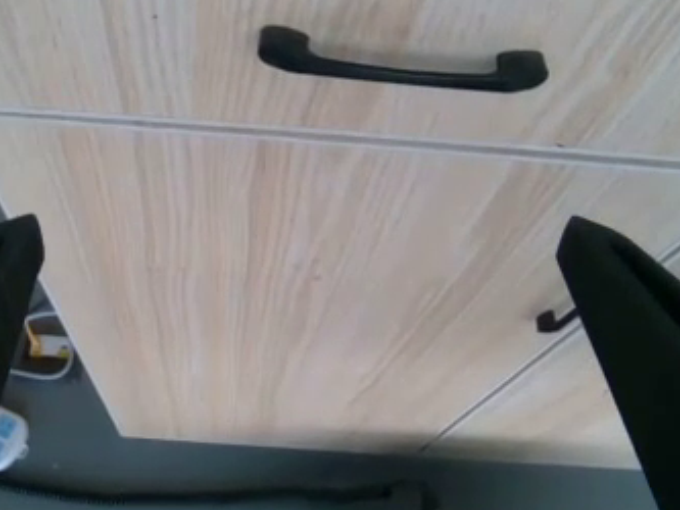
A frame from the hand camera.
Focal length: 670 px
Give me the range from the camera to point x=284, y=31. Use inches. Just the number. 11.2
Looking at this photo, what's the depth of point x=209, y=190, in inches? Just the number. 15.5
Find the distance between point x=638, y=147 and the camera. Use inches. Just the number. 14.3
What's the camera depth reading for point x=509, y=76, in inches? Just the number. 11.8
